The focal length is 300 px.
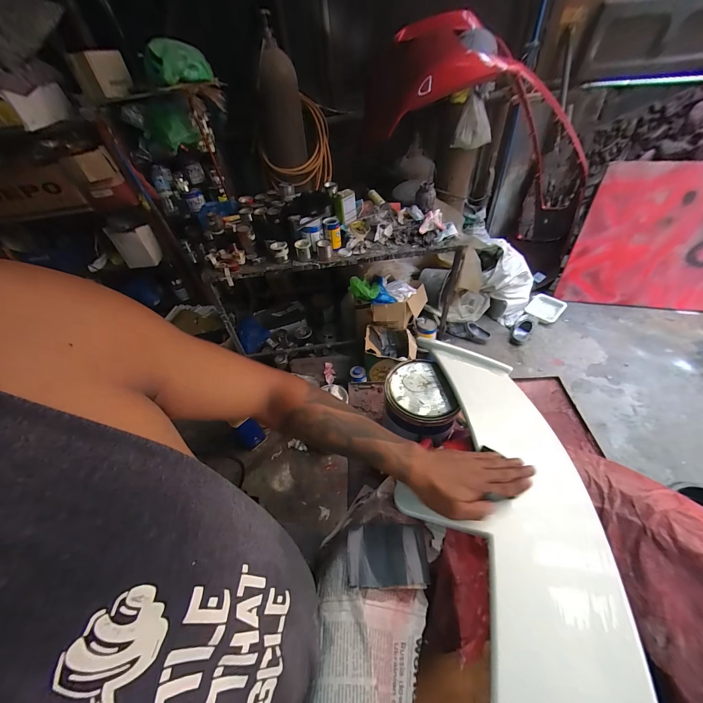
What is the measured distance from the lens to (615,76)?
1.723m

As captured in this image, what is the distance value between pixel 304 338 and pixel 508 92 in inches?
70.32

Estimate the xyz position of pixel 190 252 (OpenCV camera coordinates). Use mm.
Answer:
(-1034, -639, 1900)

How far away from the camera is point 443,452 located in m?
0.426

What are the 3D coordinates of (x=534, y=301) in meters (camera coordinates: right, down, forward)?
(1.303, -0.354, 2.097)

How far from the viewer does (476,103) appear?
4.527ft

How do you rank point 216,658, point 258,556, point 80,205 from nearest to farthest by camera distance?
point 216,658 < point 258,556 < point 80,205

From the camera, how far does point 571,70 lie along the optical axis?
1.708m

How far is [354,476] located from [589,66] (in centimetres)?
258.0

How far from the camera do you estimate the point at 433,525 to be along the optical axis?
1.398 ft

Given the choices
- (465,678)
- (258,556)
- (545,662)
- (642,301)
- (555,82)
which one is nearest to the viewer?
(258,556)

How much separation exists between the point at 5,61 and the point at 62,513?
2191mm

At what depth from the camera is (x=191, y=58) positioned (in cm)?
129.7

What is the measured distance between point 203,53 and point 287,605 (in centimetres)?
199.5

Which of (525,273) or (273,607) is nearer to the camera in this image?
(273,607)

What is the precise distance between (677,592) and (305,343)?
169.3 cm

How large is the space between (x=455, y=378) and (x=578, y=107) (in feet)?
7.314

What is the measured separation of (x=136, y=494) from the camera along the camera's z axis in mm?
167

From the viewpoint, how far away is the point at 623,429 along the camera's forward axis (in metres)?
1.488

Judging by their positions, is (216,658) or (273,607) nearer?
(216,658)

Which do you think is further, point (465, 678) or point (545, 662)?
point (465, 678)

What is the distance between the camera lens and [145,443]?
177 millimetres

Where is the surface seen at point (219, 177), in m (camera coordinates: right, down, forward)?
(-0.745, -0.982, 1.667)
